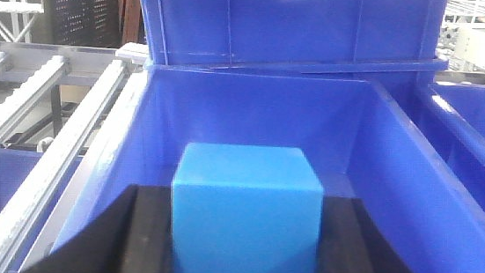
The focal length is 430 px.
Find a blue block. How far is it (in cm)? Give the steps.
Pixel: (246, 238)
Endpoints: (173, 227), (318, 235)
Size in the image = √((318 − 173)² + (235 − 227)²) = 145 px
Actual size ≈ 3.4 cm
Depth = focal length × actual size ÷ size in the image = 430 × 3.4 ÷ 145 = 10.1 cm
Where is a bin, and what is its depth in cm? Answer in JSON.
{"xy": [403, 193], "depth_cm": 51.0}
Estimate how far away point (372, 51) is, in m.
0.663
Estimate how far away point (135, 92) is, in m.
0.572
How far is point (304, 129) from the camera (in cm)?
68.3
